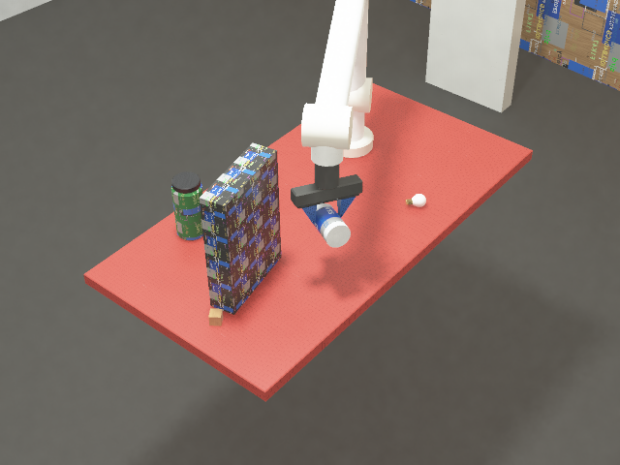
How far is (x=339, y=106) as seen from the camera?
191.8 cm

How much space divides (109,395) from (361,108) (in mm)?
1241

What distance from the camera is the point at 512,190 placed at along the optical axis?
374.4 cm

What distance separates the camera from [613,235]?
3543mm

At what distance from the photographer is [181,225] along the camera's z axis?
2207mm

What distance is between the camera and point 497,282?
11.055 feet

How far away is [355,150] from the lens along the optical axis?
244.8 cm

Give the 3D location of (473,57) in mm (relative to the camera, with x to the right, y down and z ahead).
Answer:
(661, -708, 4072)

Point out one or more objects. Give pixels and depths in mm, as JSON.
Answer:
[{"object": "box", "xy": [241, 227], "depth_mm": 1966}, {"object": "bottle", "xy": [331, 226], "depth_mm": 1992}]

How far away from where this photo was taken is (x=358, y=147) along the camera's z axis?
2446 mm

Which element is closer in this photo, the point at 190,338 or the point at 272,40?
the point at 190,338

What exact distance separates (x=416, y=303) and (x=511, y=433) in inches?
22.81

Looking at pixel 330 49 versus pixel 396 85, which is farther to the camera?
pixel 396 85

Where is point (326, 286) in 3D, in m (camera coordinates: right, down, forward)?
(0.036, 0.114, 2.124)

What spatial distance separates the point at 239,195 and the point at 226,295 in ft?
0.774

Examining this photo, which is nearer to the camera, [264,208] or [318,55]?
[264,208]

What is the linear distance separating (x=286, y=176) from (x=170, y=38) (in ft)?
7.900

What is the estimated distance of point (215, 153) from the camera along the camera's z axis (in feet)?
12.923
